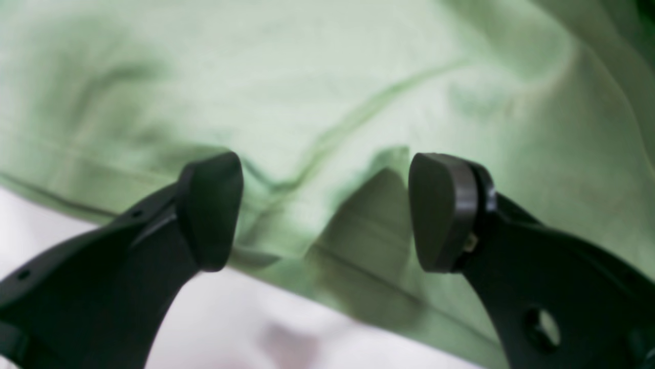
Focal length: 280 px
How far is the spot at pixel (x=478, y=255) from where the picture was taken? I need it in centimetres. 7.6 centimetres.
